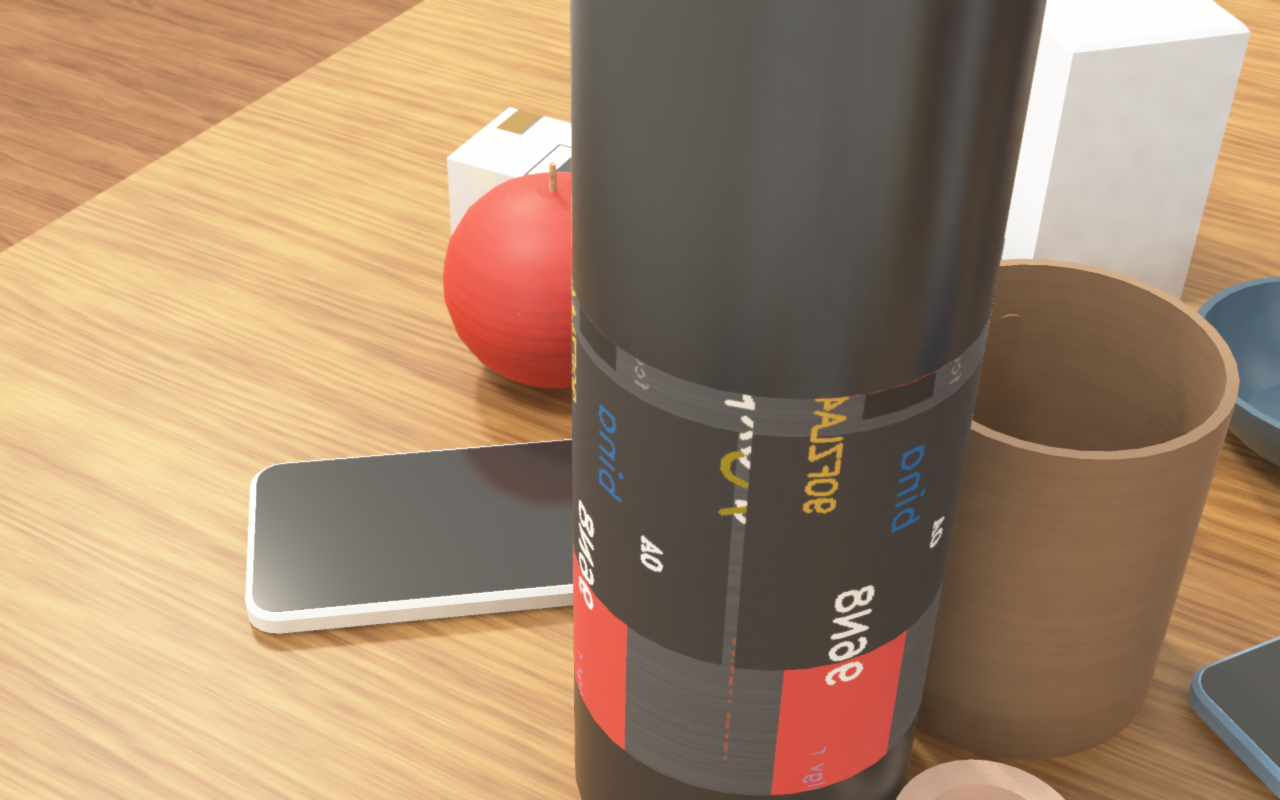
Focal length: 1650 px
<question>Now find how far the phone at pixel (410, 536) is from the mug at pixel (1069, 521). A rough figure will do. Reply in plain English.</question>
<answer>I'd say 201 millimetres.</answer>
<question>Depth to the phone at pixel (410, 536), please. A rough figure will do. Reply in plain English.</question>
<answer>I'd estimate 496 millimetres.</answer>
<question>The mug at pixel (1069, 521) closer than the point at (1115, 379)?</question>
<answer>yes</answer>
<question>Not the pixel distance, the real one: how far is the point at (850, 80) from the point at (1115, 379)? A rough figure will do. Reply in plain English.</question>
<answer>I'd say 213 millimetres.</answer>
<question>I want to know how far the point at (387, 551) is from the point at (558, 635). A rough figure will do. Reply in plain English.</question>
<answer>58 millimetres</answer>
